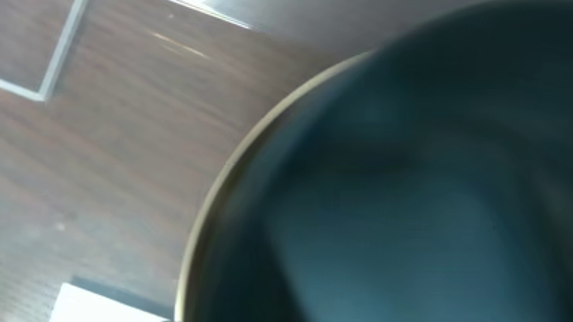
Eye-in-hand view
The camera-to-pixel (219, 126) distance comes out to 8.6in.
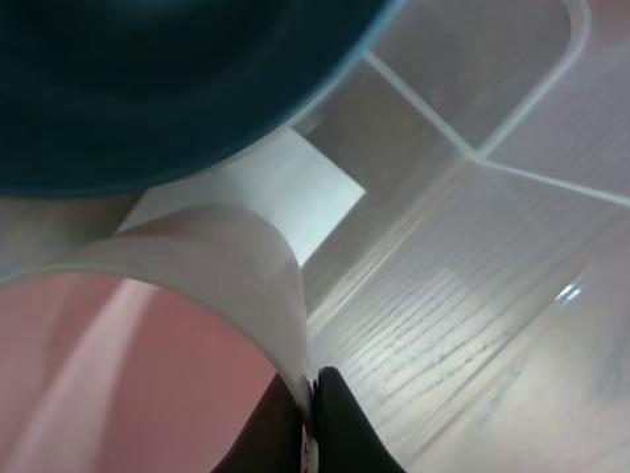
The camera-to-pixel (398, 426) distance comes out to 8.2in.
